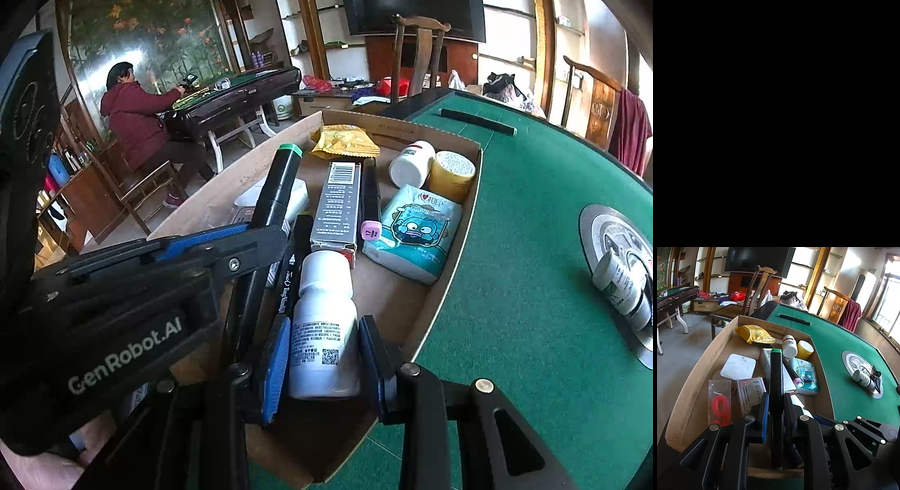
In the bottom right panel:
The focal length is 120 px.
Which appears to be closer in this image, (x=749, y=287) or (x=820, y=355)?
(x=820, y=355)

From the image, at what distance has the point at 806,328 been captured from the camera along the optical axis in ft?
1.45

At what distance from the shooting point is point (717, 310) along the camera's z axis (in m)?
1.00

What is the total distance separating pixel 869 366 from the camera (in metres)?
0.39

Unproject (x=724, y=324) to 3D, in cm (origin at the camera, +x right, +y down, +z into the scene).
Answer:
(-59.6, -48.5, 110.8)

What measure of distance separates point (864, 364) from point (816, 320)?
13.43 inches

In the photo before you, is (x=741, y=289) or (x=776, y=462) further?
(x=741, y=289)

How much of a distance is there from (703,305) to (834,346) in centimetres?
245.5

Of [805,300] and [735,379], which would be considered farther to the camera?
[805,300]

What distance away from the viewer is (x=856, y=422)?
115 mm

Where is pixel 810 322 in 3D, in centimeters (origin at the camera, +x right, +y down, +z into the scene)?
(16.0, -22.8, 52.1)

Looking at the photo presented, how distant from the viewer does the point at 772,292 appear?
1875 millimetres

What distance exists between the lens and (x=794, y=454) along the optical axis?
0.378 feet

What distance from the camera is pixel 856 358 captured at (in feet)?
1.30

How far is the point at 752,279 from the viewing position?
0.67m

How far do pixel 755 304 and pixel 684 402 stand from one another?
133.4cm

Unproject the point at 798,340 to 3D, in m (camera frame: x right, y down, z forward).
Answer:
(0.055, -0.077, 0.306)

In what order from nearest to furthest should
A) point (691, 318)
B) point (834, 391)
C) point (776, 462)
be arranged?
point (776, 462)
point (834, 391)
point (691, 318)

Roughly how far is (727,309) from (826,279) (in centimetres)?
181.3

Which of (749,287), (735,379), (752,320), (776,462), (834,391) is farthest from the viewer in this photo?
(749,287)

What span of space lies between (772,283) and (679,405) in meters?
2.33

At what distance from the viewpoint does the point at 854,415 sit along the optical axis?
0.20 m

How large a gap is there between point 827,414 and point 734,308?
1346mm
